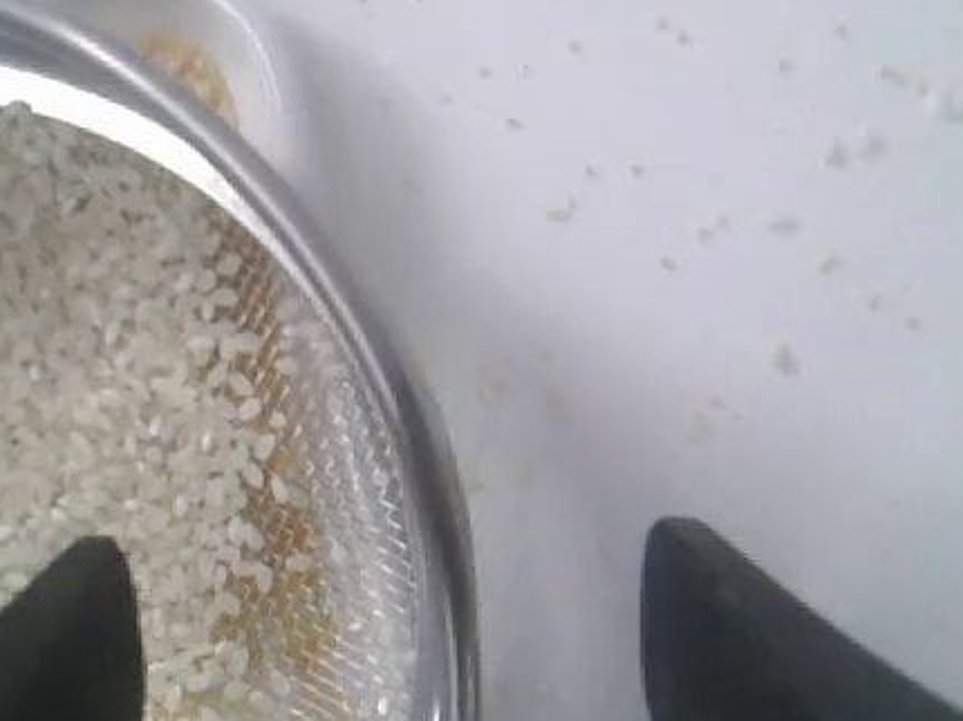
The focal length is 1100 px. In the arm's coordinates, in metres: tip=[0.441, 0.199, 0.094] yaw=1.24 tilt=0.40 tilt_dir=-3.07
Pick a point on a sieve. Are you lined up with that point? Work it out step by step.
Sieve: at (370, 433)
Spot straight below the gripper: (406, 591)
Offset right in the picture ~ -0.006 m
Offset up in the picture ~ 0.023 m
Picture right, in the arm's axes = (cos(yaw), sin(yaw)) = (cos(1.24), sin(1.24)) = (0.325, 0.946)
Picture up, in the arm's axes = (-sin(yaw), cos(yaw)) = (-0.946, 0.325)
Move = offset right * picture right + offset up * picture up = -0.006 * (0.325, 0.946) + 0.023 * (-0.946, 0.325) = (-0.024, 0.002) m
Target = tip + move = (0.441, 0.199) + (-0.024, 0.002) = (0.417, 0.201) m
Length of the move = sqrt((-0.024)**2 + 0.002**2) = 0.024 m
Lined up (within 0.02 m)? 0.024 >= 0.02, so no
